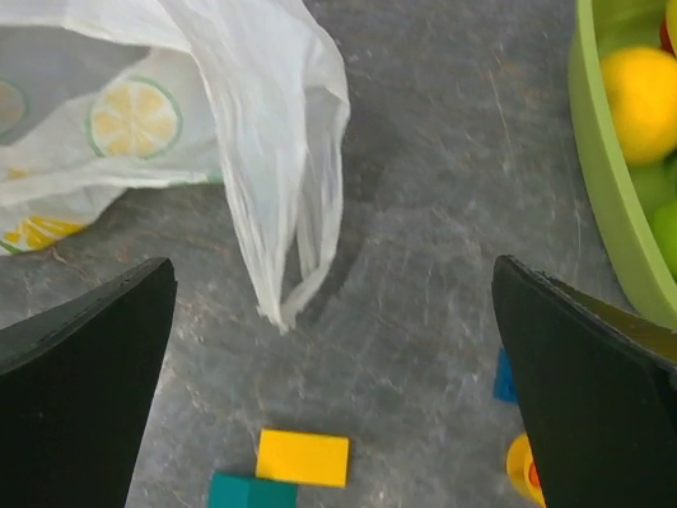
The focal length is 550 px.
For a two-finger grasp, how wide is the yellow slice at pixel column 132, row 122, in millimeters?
55
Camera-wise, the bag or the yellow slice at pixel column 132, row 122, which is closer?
yellow slice
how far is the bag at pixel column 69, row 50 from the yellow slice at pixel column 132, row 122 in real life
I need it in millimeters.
131
